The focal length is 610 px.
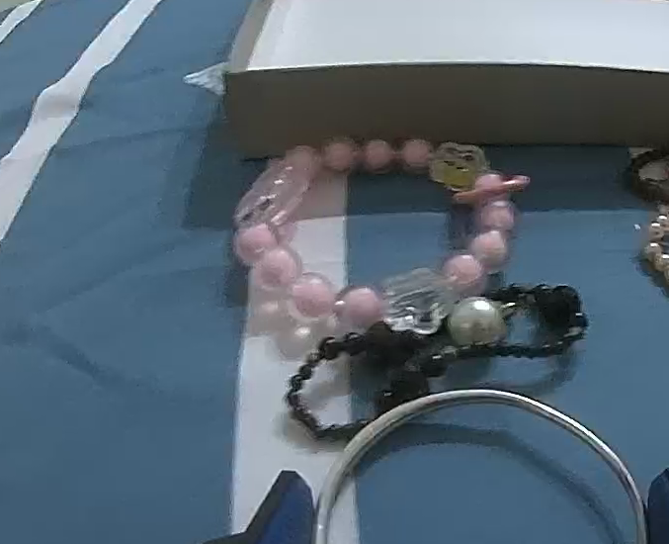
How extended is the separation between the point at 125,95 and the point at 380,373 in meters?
0.194

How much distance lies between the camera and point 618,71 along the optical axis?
17.6 centimetres

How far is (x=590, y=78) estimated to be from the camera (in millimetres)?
179

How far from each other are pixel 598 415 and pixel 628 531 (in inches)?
1.18

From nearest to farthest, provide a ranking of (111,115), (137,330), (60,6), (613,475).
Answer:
(613,475) → (137,330) → (111,115) → (60,6)

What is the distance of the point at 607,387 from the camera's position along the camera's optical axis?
13.4cm

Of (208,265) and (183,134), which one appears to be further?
(183,134)

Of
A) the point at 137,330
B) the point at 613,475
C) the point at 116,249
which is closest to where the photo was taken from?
the point at 613,475

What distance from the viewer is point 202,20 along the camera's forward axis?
32.1 cm

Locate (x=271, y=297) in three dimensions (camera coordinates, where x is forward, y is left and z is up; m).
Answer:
(0.167, 0.017, -0.007)

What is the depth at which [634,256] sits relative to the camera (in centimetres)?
16.4

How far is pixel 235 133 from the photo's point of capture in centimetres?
20.3

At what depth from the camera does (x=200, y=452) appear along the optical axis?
13.6cm

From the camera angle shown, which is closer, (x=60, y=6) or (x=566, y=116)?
(x=566, y=116)

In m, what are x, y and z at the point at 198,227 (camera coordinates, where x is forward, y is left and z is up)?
(0.191, 0.044, 0.014)

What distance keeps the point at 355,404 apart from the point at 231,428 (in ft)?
0.099

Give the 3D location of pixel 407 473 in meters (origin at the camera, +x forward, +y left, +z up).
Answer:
(0.126, -0.015, -0.043)

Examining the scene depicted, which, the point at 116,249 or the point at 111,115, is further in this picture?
the point at 111,115

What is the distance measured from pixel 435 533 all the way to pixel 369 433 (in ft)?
0.087

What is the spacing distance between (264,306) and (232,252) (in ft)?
0.082

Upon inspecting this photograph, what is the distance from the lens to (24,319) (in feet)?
0.565

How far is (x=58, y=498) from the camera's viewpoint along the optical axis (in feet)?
0.427

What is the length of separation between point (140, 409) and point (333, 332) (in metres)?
0.054
